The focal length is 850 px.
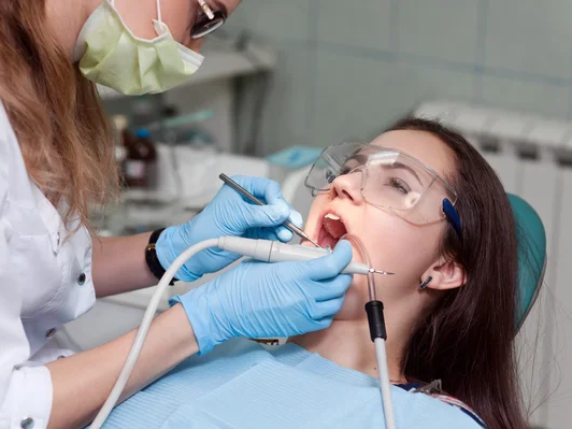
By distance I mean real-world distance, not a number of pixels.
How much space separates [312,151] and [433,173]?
79 cm

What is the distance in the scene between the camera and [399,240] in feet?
5.29

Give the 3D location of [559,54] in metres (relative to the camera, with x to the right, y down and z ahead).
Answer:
(0.85, -0.50, 2.66)

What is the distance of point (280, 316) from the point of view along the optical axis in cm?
142

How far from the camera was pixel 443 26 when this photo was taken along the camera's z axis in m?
2.89

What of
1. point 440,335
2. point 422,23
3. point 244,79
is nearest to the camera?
point 440,335

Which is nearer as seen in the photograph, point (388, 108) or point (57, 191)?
point (57, 191)

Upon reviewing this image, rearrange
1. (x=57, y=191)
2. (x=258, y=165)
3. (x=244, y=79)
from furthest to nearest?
(x=244, y=79) > (x=258, y=165) > (x=57, y=191)

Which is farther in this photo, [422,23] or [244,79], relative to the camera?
[244,79]

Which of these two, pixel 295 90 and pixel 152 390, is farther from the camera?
pixel 295 90

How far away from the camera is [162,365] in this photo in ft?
4.61

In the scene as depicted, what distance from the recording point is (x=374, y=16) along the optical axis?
3.04 meters

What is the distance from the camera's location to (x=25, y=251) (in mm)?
1316

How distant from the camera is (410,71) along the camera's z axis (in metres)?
3.01

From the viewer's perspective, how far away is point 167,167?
2.56m

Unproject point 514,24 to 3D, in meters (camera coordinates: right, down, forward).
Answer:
(0.73, -0.61, 2.73)

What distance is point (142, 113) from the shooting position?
3.03 meters

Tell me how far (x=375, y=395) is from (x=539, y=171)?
1.30 m

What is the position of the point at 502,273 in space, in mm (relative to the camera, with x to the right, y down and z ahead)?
(434, 119, 1707)

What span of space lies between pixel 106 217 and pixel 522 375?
4.05 ft

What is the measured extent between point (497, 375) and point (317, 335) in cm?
39

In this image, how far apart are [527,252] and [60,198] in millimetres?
1021

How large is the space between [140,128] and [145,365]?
4.94 ft
